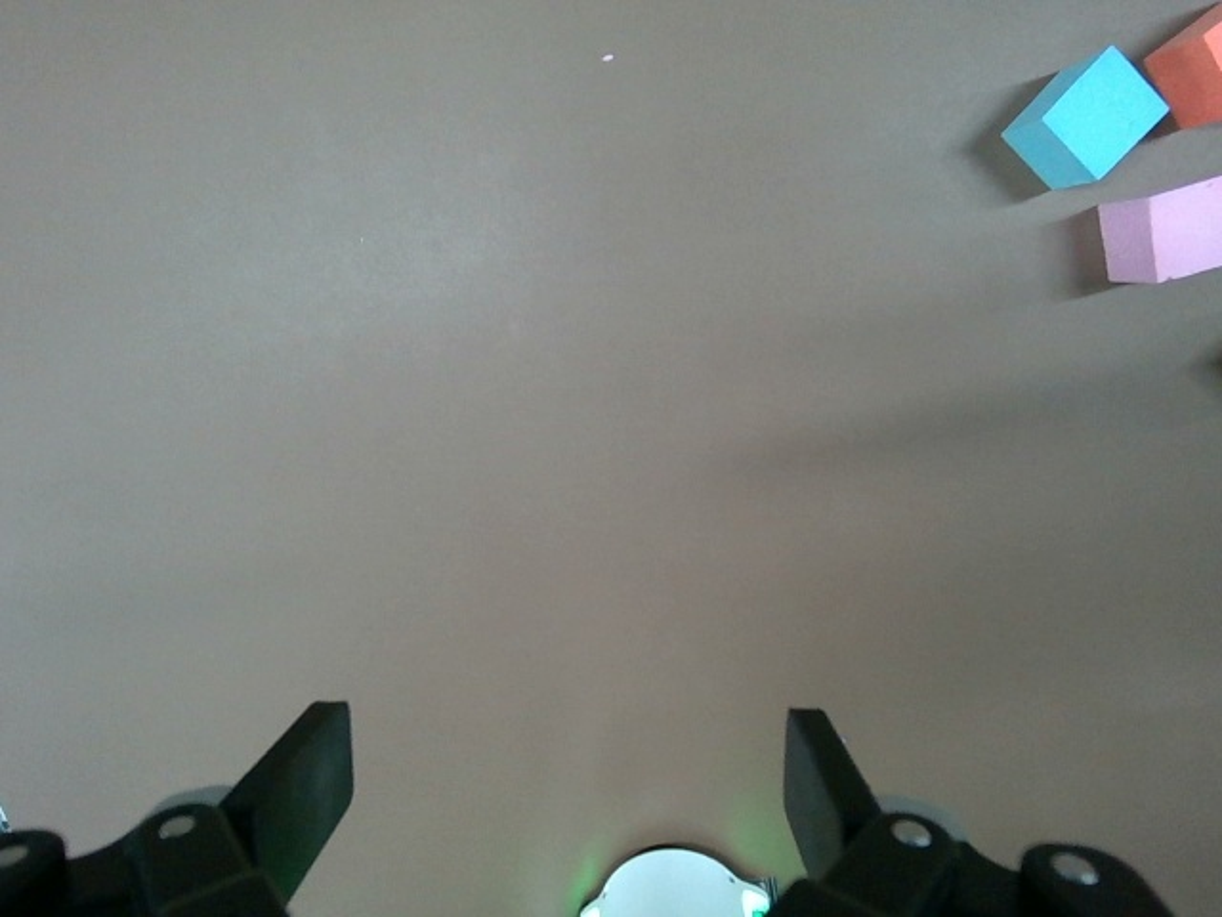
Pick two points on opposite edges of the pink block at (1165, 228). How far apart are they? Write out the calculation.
Real size ≈ 5.9 cm
Opposite edges: (1157, 195), (1177, 277)
Apparent size = √((1177 − 1157)² + (277 − 195)²) = 84 px
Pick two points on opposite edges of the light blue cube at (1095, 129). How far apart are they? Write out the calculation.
Real size ≈ 7.3 cm
Opposite edges: (1049, 83), (1122, 156)
Apparent size = √((1122 − 1049)² + (156 − 83)²) = 103 px
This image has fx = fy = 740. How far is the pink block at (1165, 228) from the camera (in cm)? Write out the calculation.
Distance = focal length × real size / apparent size = 740 × 5.9 / 84 = 52.0 cm
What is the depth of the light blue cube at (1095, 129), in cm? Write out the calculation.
Distance = focal length × real size / apparent size = 740 × 7.3 / 103 = 52.4 cm
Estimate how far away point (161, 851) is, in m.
0.10
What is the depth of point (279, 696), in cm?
69.3
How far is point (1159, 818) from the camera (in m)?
0.69
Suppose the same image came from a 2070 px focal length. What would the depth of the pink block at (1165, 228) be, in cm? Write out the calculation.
Distance = focal length × real size / apparent size = 2070 × 5.9 / 84 = 145.4 cm
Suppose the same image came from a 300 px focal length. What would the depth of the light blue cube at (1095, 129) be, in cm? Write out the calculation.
Distance = focal length × real size / apparent size = 300 × 7.3 / 103 = 21.3 cm
